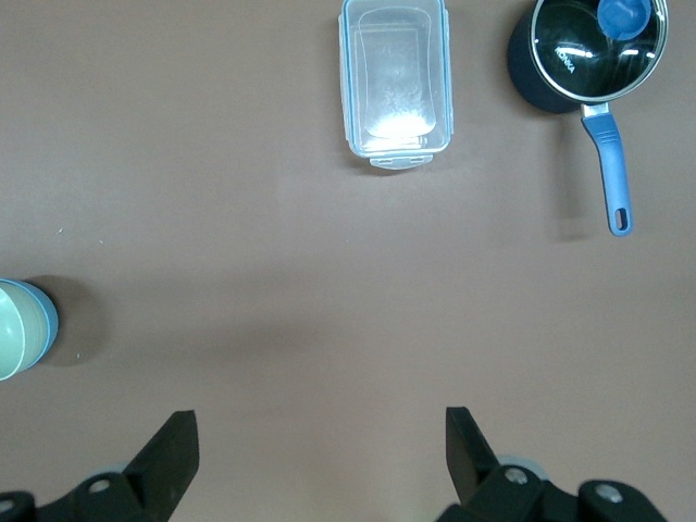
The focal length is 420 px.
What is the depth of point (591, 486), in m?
0.10
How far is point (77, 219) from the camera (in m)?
0.60
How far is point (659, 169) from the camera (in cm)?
61.6
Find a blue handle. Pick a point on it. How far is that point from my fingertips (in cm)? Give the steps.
Where the fingertips would meet: at (323, 415), depth ≈ 16.4 cm
Blue handle: at (600, 125), depth ≈ 52.5 cm
Forward = object depth - fingertip depth = 52.5 - 16.4 = 36.1 cm
Right of the fingertips ≈ 32.5 cm
Down from the fingertips ≈ -23.2 cm
Straight-line distance = √(forward² + right² + down²) = √(36.1² + 32.5² + (-23.2)²) = 53.8 cm
